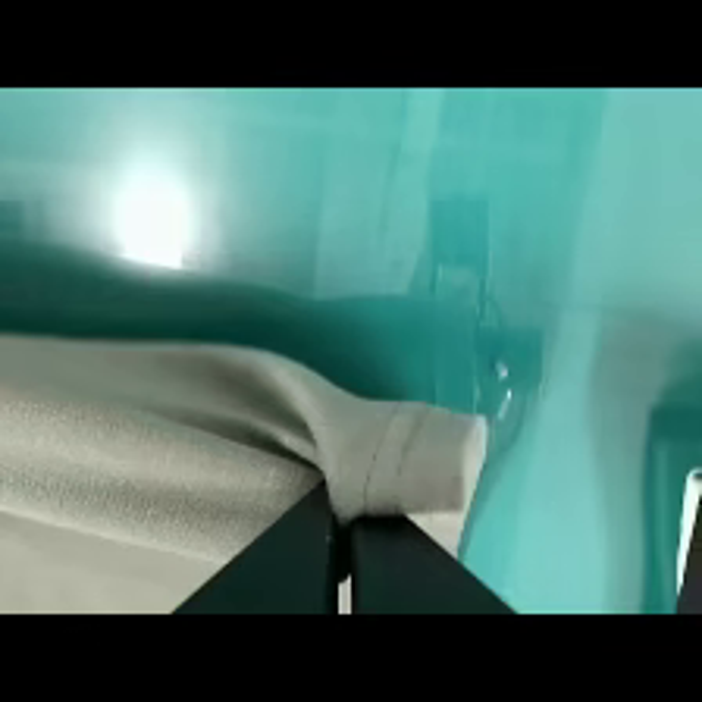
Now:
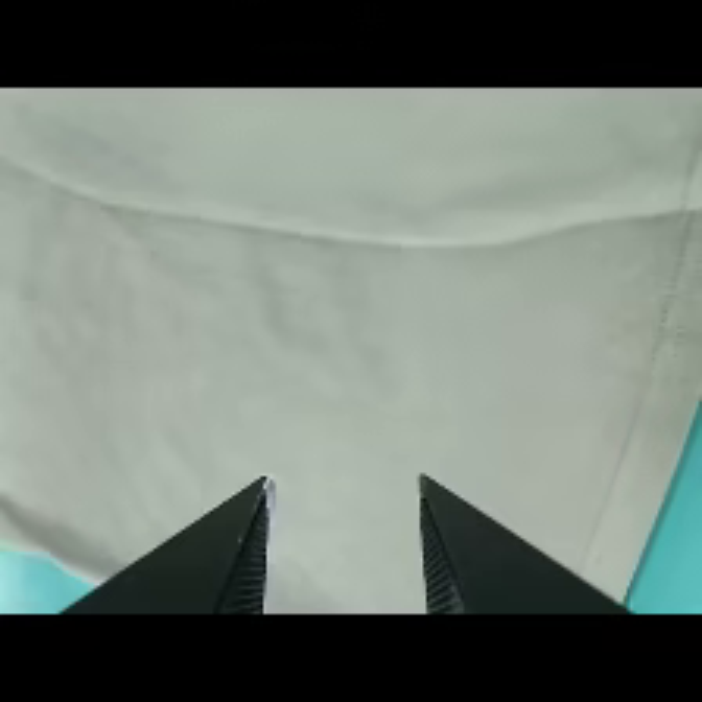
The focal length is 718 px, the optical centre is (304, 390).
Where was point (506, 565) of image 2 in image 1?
on the gripper
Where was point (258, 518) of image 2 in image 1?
on the gripper
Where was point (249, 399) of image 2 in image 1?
out of view
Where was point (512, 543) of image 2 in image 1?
on the gripper
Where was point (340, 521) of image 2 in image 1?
out of view
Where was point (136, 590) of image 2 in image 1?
on the gripper
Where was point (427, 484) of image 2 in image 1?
on the gripper
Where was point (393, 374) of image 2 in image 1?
out of view
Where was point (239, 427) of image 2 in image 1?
out of view
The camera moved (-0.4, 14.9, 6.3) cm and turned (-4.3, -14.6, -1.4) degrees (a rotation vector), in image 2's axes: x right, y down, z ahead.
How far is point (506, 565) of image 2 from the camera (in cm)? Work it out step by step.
In image 1: it moves with the camera, so can't triangulate
Depth ~ 11.8 cm
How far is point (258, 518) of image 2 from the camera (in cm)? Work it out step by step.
In image 1: it moves with the camera, so can't triangulate
Depth ~ 14.7 cm
